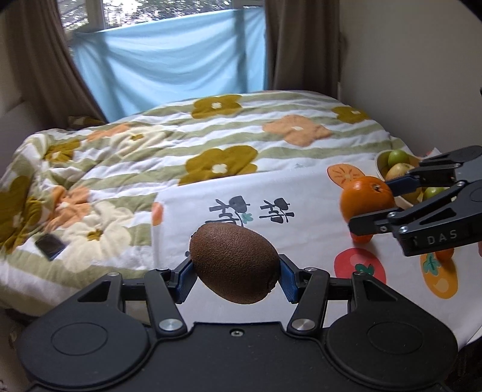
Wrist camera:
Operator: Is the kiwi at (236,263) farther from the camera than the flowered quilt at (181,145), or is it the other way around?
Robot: flowered quilt
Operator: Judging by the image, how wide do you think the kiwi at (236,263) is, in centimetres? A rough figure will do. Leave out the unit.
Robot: 6
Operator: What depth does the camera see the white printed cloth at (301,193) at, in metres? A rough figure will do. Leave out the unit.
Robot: 0.36
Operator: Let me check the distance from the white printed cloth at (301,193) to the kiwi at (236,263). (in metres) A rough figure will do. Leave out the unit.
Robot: 0.27
